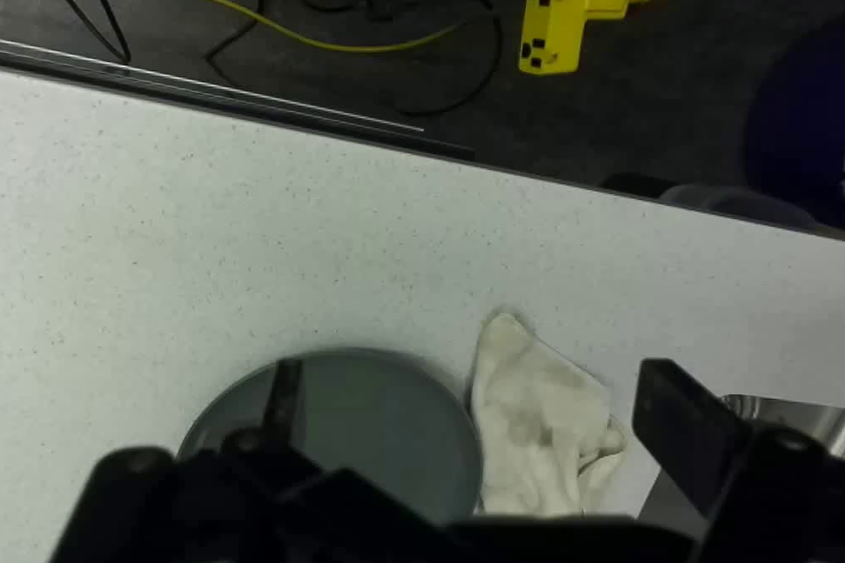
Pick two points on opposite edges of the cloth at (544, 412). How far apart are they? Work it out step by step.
True span ~ 11.1 cm
Opposite edges: (474, 420), (608, 406)
Span in the image = sqrt((608 - 474)**2 + (420 - 406)**2) = 135 px
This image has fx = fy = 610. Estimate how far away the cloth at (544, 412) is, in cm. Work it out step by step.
Distance from the camera = focal length * true span / span in the image = 610 * 11.1 / 135 = 50.2 cm
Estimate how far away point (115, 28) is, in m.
1.131
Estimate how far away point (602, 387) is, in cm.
50.8
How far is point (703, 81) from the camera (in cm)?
133.3
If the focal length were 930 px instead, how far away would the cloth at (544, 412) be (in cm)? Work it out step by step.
Distance from the camera = focal length * true span / span in the image = 930 * 11.1 / 135 = 76.5 cm
